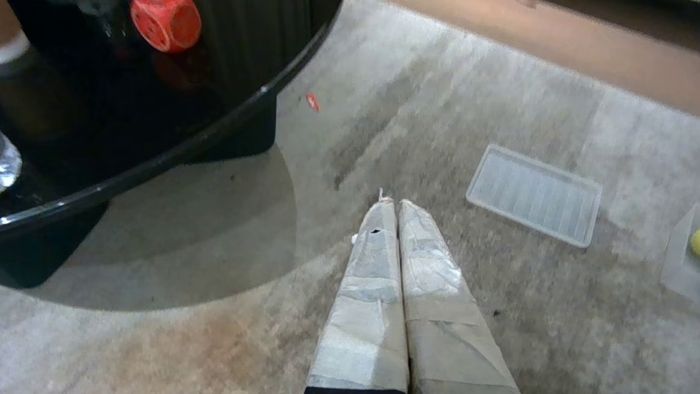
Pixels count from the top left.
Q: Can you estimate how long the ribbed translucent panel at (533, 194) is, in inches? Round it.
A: 11
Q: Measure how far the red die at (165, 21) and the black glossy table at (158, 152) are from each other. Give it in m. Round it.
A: 0.15
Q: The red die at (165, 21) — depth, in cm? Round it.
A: 41
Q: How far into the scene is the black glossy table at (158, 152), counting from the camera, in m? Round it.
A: 0.36
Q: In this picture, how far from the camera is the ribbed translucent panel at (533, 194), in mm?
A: 896
